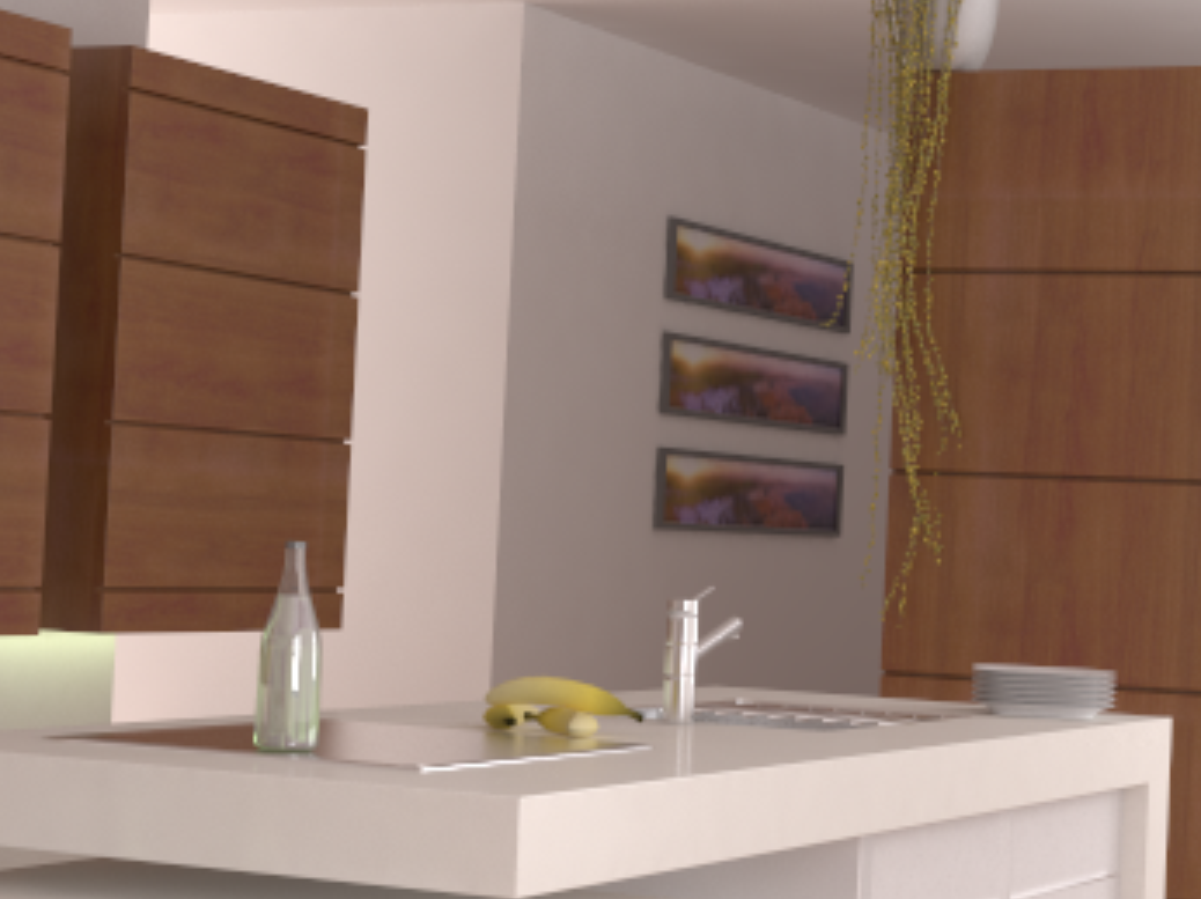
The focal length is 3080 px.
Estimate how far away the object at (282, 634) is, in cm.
340.0
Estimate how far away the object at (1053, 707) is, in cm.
487.2
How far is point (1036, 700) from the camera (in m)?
4.863
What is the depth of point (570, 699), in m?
3.916
